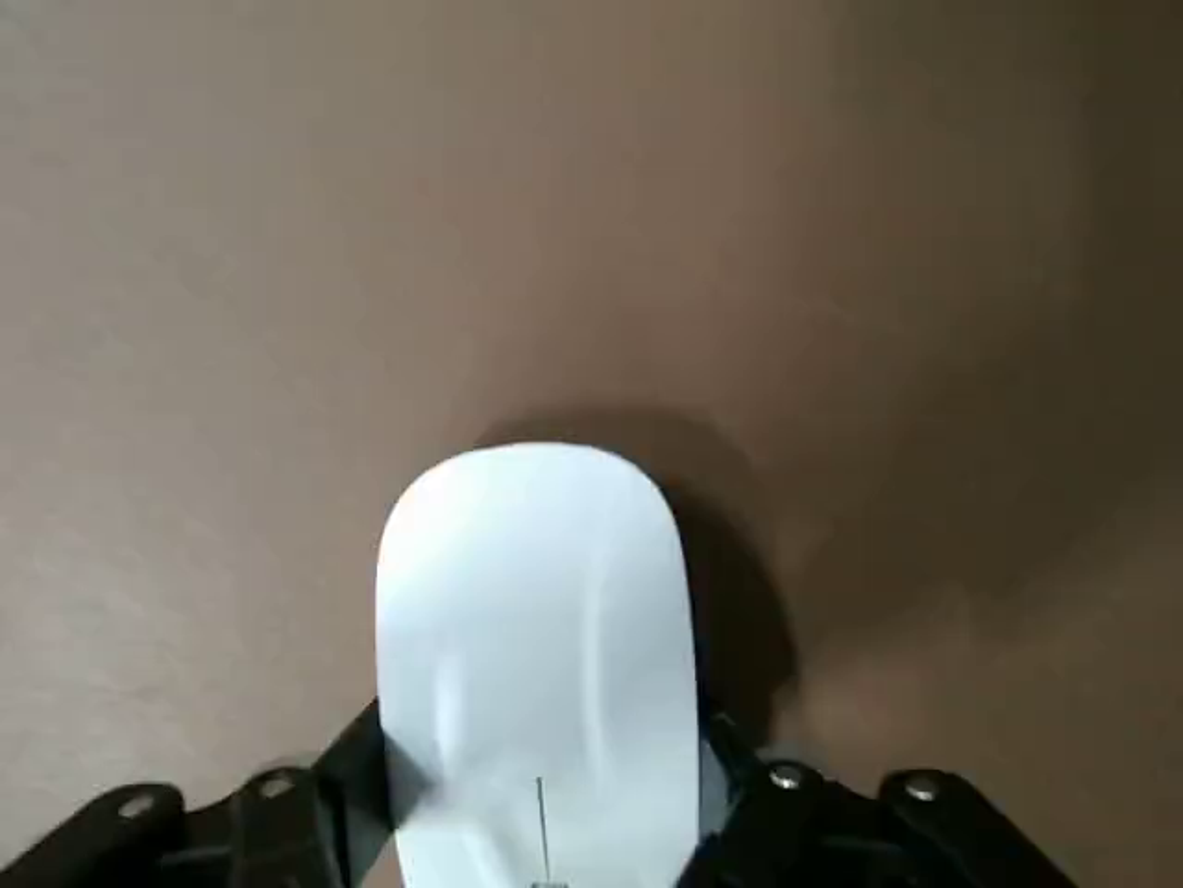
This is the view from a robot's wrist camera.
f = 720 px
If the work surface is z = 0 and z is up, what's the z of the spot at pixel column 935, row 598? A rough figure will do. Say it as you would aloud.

Zero centimetres

